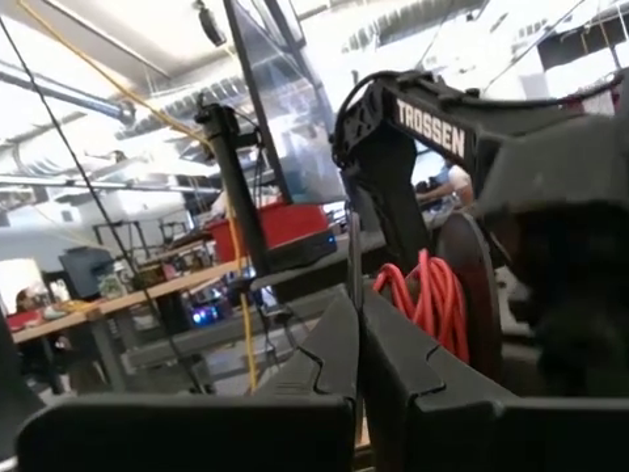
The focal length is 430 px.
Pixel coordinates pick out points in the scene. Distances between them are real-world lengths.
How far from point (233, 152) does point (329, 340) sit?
935 millimetres

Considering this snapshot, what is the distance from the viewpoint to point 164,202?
194.14 inches

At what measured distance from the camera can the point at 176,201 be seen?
4953 millimetres

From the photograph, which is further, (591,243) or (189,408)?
(591,243)

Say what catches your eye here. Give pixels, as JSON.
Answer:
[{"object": "red coil", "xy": [410, 300]}]

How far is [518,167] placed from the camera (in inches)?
5.53

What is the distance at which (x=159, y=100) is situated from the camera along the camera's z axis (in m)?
4.230

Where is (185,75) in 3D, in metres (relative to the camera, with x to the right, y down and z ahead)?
(-1.270, -1.581, 4.187)

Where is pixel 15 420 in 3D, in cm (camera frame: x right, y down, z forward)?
(-101.9, 62.7, 143.1)

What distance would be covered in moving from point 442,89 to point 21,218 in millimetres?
5292

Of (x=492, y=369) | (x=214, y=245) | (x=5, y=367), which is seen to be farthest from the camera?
(x=214, y=245)

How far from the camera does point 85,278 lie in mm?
3581

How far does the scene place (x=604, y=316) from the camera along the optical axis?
0.135 meters

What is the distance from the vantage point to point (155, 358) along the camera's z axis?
2.340 meters

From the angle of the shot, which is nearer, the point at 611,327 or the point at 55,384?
the point at 611,327

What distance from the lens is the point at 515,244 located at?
0.473 feet

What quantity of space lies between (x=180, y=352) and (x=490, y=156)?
7.447 ft

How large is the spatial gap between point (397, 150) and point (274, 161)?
37.7 cm
